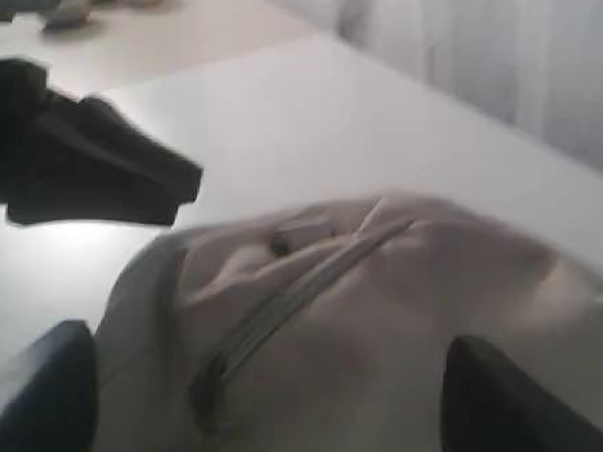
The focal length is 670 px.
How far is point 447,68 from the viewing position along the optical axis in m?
1.035

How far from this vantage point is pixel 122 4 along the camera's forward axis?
1651 millimetres

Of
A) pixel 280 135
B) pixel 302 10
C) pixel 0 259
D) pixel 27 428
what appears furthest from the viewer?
pixel 302 10

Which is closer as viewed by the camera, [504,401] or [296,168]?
[504,401]

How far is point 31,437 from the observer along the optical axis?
0.086 meters

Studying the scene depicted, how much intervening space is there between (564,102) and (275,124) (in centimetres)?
39.6

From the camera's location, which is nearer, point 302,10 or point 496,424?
point 496,424

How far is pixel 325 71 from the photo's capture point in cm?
115.7

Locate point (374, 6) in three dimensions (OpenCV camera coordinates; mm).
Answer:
(125, -380, 1150)

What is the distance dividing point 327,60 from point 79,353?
1.144 meters

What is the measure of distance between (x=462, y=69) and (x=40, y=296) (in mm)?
684

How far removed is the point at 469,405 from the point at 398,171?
2.475ft

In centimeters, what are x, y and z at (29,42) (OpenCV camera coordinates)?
(-60.8, -40.9, 146.4)

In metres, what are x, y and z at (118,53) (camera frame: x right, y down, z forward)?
(-0.373, -0.353, 1.345)

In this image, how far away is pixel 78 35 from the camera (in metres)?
1.473

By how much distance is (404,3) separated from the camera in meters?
1.073

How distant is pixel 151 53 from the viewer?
132.4 centimetres

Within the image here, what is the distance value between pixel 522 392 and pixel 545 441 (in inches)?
0.51

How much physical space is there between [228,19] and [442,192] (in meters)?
0.843

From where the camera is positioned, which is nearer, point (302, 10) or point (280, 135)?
point (280, 135)

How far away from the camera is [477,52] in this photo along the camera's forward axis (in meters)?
0.962

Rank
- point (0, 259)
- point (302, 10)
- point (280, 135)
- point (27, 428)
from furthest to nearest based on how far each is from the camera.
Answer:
point (302, 10) > point (280, 135) > point (0, 259) > point (27, 428)

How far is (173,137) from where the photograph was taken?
99.5 cm
